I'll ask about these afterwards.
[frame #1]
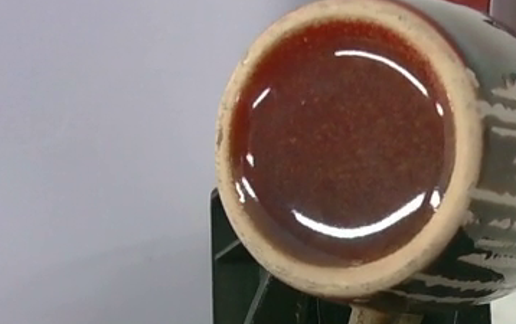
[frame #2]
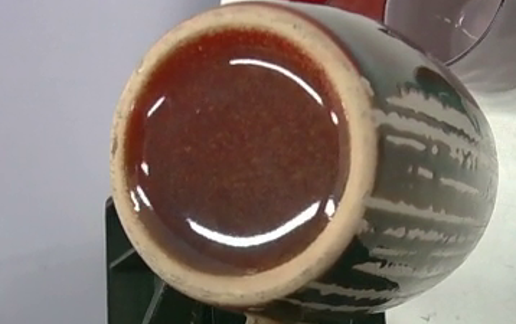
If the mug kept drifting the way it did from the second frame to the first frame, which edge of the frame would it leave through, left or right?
Right

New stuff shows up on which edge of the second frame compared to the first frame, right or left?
Right

